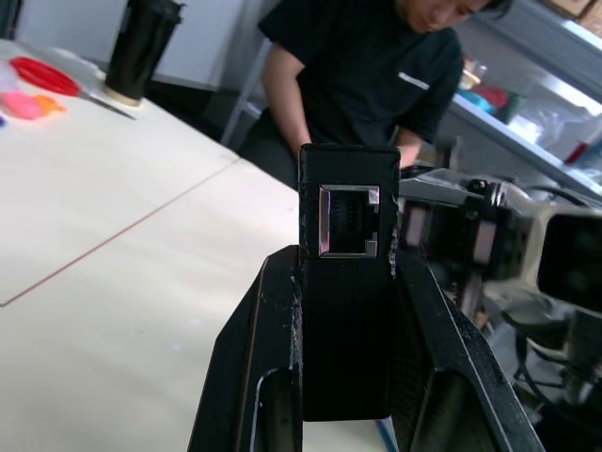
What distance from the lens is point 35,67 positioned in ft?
1.72

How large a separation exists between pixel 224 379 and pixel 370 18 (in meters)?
0.98

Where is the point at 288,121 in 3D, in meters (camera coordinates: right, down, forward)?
(-0.031, -0.256, 0.894)

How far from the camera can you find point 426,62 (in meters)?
0.93

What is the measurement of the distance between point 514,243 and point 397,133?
0.92m

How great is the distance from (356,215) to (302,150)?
1.9 centimetres

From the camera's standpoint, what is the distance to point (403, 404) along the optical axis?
7.1 cm

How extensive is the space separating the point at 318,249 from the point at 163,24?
25.80 inches

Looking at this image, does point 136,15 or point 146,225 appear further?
point 136,15

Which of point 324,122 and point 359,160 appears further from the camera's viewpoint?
point 324,122

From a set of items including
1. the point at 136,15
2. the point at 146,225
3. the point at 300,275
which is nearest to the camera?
the point at 300,275

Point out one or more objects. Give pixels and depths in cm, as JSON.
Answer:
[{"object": "black shirt", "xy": [367, 67], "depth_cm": 90.7}]

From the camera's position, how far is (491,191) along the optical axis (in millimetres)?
172

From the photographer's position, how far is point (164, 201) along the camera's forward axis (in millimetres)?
425

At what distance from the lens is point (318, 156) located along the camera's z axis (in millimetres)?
85

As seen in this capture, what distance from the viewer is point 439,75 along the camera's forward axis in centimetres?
95.9

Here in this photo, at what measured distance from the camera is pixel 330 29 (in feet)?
2.88

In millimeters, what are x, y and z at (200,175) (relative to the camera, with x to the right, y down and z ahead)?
(-147, -77, 544)
